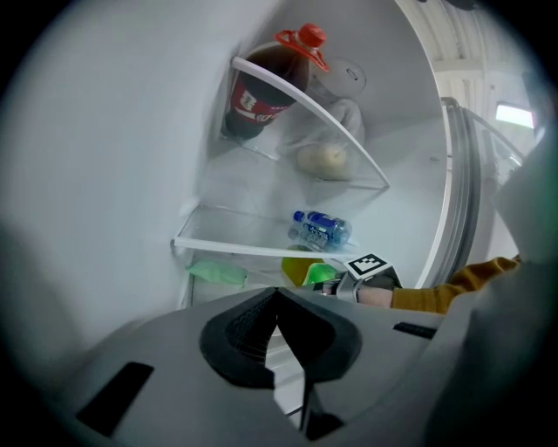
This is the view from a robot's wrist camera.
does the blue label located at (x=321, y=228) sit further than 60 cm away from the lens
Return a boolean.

false

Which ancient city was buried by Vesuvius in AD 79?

Pompeii was buried by the eruption of Vesuvius in AD 79.

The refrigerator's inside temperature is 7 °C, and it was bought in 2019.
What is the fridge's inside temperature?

7 °C

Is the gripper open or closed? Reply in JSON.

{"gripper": "closed"}

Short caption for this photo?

Reaching into a fridge with drinks

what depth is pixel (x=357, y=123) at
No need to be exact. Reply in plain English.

Somewhere near 28 cm.

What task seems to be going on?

Someone seems to be putting items into a refrigerator or taking them out.

